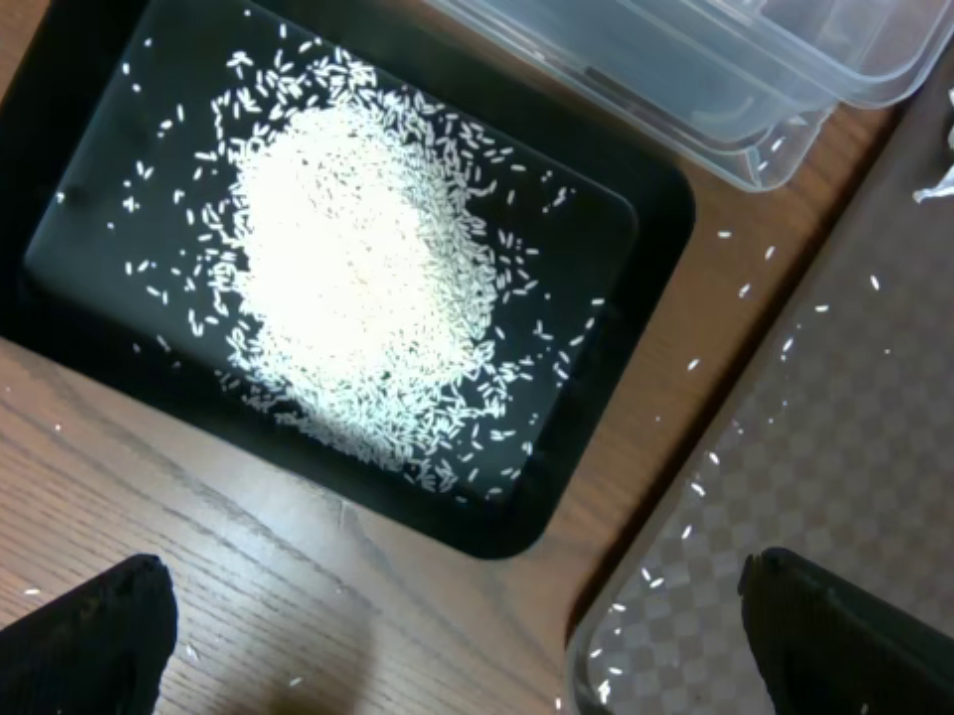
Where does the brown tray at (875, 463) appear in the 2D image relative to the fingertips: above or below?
above
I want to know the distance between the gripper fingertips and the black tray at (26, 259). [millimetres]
281 mm
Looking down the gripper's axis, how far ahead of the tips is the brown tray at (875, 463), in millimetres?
195 mm
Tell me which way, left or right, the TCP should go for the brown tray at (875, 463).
right
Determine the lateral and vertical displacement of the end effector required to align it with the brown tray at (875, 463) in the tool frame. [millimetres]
right: 212 mm, down: 116 mm
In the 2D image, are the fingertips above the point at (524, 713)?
yes
